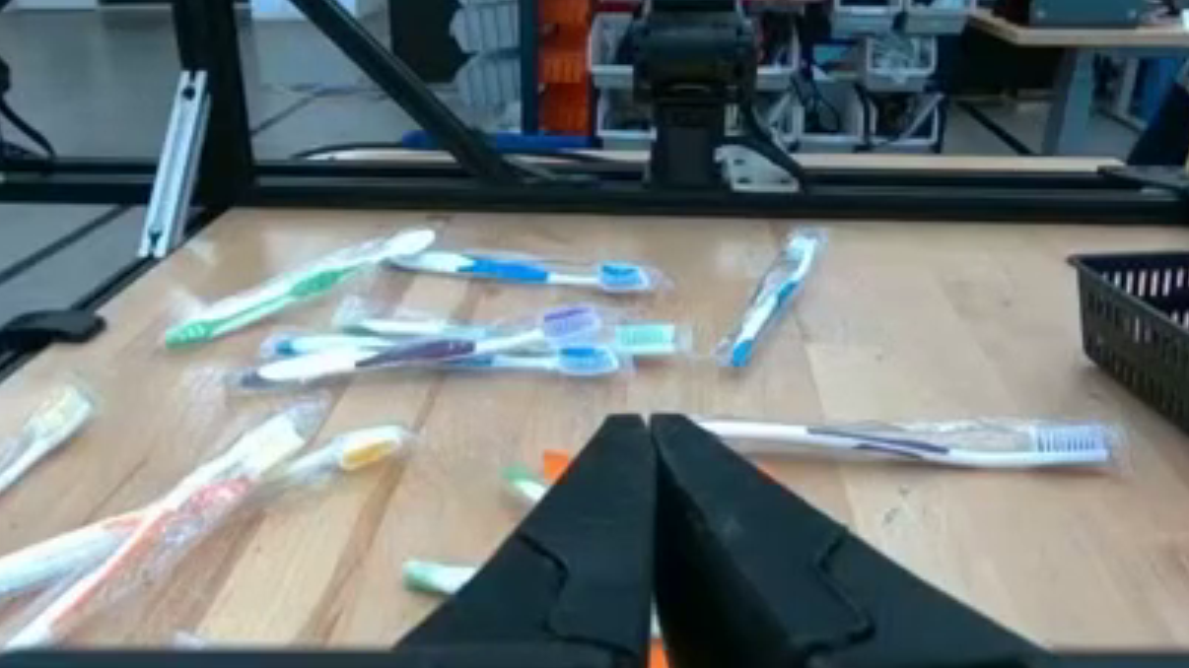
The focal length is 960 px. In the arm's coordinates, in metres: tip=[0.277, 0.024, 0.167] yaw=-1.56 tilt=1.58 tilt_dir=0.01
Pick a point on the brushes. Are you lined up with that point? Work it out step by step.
Brushes: pixel (456, 344)
Where the gripper would land, going straight down: below the image
Error right in the image: about -0.061 m
Error up in the image: about 0.360 m
Image right, in the arm's axes = (cos(yaw), sin(yaw)) = (cos(-1.56), sin(-1.56)) = (0.011, -1.000)
Image up, in the arm's axes = (-sin(yaw), cos(yaw)) = (1.000, 0.011)
Move = error right * image right + error up * image up = -0.061 * (0.011, -1.000) + 0.360 * (1.000, 0.011) = (0.359, 0.065) m
Goal = tip + move = (0.277, 0.024) + (0.359, 0.065) = (0.636, 0.089) m
Length of the move = sqrt(0.359^2 + 0.065^2) = 0.365 m
Lined up (within 0.02 m)? 0.365 >= 0.02, so no
